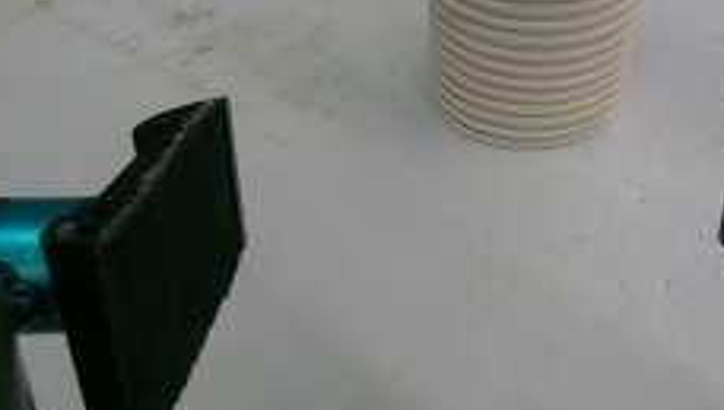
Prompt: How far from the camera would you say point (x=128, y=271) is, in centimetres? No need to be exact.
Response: 8 cm.

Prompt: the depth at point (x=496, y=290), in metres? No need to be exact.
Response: 0.20 m.

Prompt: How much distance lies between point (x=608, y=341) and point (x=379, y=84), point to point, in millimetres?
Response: 137 mm.

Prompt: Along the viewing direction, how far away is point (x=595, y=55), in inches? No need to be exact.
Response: 8 in.

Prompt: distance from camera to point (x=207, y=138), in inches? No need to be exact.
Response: 4 in.

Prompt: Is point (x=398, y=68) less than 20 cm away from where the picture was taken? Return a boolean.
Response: False

